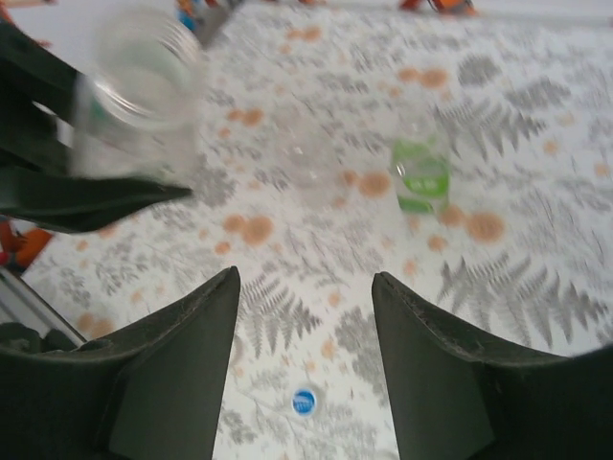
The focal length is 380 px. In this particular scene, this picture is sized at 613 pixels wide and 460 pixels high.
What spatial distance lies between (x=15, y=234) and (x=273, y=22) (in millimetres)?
628

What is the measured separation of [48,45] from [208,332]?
0.73 m

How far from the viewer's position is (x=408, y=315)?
9.6 cm

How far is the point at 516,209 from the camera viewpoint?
16.83 inches

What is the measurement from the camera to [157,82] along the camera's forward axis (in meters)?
0.14

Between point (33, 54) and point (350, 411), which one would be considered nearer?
point (33, 54)

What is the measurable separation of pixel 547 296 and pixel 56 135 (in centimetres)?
44.4

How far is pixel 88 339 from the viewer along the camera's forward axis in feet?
1.76

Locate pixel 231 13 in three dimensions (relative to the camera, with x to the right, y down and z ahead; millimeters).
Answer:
(-169, -470, 818)

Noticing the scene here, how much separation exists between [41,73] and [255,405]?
0.37 m

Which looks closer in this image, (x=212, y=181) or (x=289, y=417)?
(x=289, y=417)

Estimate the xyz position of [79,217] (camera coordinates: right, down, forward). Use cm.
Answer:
(-14.7, -0.7, 23.9)

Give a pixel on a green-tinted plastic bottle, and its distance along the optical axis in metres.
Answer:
[420, 178], 0.377 metres

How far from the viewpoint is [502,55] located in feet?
1.75

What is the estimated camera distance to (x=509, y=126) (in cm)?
47.8

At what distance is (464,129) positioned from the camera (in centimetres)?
49.7

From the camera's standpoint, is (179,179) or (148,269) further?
(148,269)

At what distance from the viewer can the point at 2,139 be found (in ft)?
0.61
